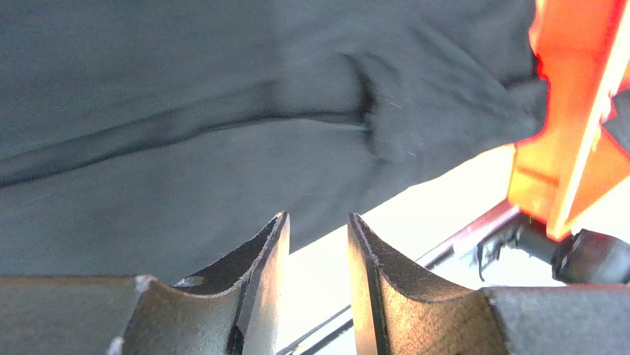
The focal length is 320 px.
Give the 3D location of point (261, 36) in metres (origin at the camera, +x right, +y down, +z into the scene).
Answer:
(-0.035, -0.087, 0.192)

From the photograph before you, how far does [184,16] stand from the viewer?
0.17m

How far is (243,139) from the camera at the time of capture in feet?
0.69

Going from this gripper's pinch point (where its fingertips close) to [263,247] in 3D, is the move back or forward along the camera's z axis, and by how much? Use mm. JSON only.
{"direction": "back", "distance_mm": 51}

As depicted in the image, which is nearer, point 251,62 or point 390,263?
point 390,263

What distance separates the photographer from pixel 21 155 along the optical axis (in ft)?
0.50

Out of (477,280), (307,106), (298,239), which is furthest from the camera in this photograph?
(477,280)

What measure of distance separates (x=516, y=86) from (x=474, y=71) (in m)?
0.07

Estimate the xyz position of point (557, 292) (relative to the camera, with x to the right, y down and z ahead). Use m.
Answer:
(0.025, 0.012, 0.033)

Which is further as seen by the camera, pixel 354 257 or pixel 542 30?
pixel 542 30

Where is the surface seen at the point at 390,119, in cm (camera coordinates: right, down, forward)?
(6.0, -5.1, 26.9)

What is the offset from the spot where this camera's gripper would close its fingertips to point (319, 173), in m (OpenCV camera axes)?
(0.001, -0.024, 0.106)

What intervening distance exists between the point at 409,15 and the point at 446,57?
2.32 inches

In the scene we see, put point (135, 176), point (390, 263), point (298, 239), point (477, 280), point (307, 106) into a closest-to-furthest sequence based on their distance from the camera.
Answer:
1. point (390, 263)
2. point (135, 176)
3. point (307, 106)
4. point (298, 239)
5. point (477, 280)

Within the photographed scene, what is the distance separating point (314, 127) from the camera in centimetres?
23.7

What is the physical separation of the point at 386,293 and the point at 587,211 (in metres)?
0.47

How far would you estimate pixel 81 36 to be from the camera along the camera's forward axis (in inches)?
5.81

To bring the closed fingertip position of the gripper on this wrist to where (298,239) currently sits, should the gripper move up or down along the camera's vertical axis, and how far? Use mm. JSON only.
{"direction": "down", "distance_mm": 31}

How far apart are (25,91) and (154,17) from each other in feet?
0.22

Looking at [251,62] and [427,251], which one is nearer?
[251,62]

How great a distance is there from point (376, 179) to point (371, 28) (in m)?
0.13

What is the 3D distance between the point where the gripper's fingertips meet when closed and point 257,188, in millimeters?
93

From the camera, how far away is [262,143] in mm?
219

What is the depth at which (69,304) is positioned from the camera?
31 millimetres

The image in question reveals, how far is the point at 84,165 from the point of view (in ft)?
0.55

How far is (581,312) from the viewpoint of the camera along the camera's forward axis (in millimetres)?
31

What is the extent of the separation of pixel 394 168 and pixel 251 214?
14.1 cm
